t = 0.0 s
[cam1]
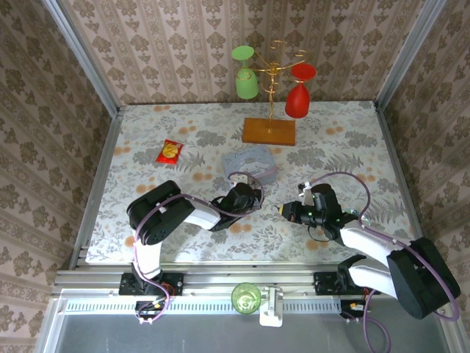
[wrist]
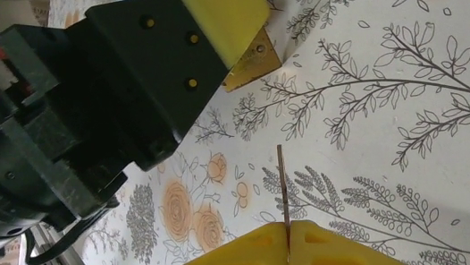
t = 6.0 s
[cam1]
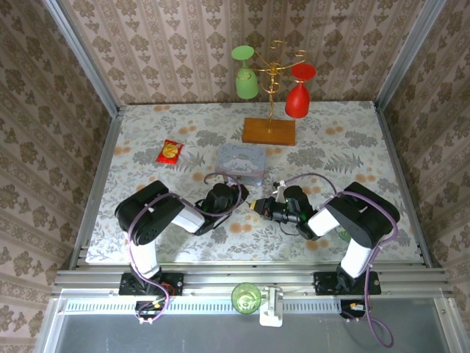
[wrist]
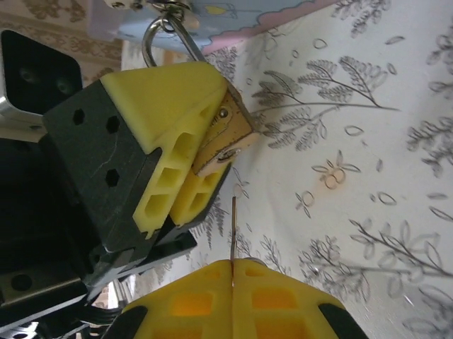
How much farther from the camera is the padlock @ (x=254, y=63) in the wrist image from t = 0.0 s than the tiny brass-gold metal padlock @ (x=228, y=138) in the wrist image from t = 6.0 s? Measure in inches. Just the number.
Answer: 2.8
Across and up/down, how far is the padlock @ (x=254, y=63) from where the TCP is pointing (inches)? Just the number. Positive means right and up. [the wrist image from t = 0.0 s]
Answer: (-0.6, 0.8)
